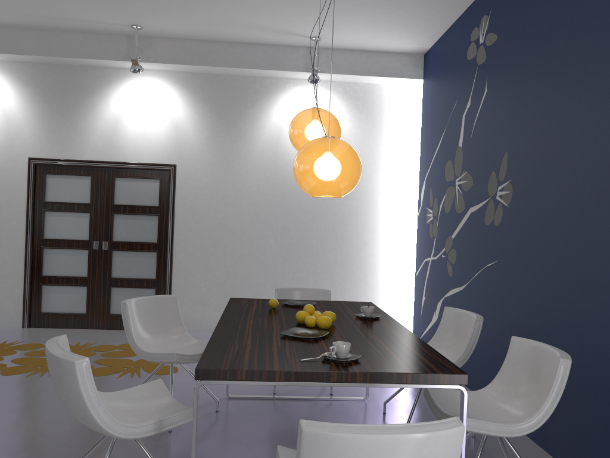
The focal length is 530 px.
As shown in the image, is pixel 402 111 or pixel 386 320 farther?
pixel 402 111

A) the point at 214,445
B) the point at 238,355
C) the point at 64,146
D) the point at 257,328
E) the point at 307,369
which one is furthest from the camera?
the point at 64,146

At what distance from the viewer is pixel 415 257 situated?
6.73 metres

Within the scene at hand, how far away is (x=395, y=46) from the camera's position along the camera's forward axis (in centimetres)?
617

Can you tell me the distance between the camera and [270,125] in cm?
658

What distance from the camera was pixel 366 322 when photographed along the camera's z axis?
3.29 m

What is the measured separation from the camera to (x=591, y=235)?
297cm

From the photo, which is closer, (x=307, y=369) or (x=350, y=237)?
(x=307, y=369)

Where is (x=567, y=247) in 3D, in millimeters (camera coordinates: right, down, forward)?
(1592, 110, 3205)

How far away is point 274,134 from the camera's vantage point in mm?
6588

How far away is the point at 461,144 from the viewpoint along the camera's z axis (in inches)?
199

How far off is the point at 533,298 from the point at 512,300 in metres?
0.31

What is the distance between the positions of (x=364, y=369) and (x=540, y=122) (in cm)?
233

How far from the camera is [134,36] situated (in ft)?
20.2

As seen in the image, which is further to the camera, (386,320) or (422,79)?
(422,79)

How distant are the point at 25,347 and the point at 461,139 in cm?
485

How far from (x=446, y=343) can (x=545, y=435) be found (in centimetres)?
85

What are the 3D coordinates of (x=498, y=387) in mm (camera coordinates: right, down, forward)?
(1064, 868, 2898)

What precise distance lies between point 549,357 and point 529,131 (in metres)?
1.76

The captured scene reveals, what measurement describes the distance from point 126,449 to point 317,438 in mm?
2110

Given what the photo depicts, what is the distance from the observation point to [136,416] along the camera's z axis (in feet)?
8.03

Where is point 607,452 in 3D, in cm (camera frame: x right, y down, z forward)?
(158, 117, 276)

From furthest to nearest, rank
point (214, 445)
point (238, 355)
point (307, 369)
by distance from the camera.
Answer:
1. point (214, 445)
2. point (238, 355)
3. point (307, 369)
